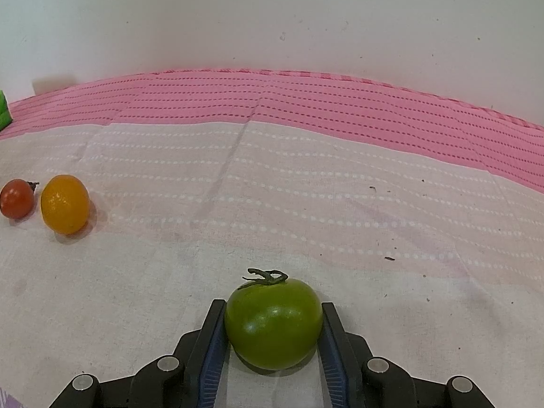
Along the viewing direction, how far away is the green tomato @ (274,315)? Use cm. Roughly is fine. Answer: 10 cm.
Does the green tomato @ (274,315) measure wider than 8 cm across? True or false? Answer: False.
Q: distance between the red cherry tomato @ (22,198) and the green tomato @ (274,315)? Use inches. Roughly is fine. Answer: 8 in.
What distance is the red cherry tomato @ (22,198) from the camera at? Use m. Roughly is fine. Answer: 0.16 m.
